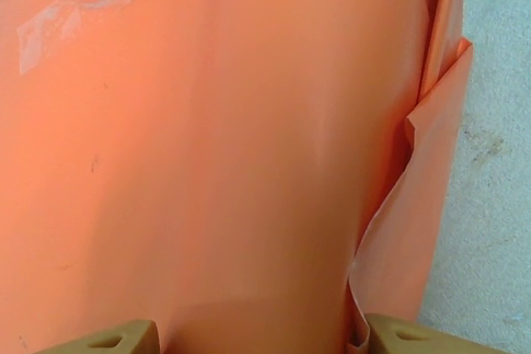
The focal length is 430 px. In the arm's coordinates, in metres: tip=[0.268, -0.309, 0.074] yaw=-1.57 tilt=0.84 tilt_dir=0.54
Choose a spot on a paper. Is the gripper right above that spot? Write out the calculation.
Paper: pixel (181, 138)
Spot straight below the gripper: (255, 335)
Error right in the image ≈ -0.011 m
Error up in the image ≈ 0.042 m
Image right, in the arm's axes = (cos(yaw), sin(yaw)) = (cos(-1.57), sin(-1.57)) = (0.001, -1.000)
Image up, in the arm's axes = (-sin(yaw), cos(yaw)) = (1.000, 0.001)
Move = error right × image right + error up × image up = -0.011 × (0.001, -1.000) + 0.042 × (1.000, 0.001) = (0.042, 0.011) m
Goal = tip + move = (0.268, -0.309) + (0.042, 0.011) = (0.310, -0.298) m
Length of the move = √(0.042² + 0.011²) = 0.043 m
Lined up (within 0.02 m)? 0.043 ≥ 0.02, so no
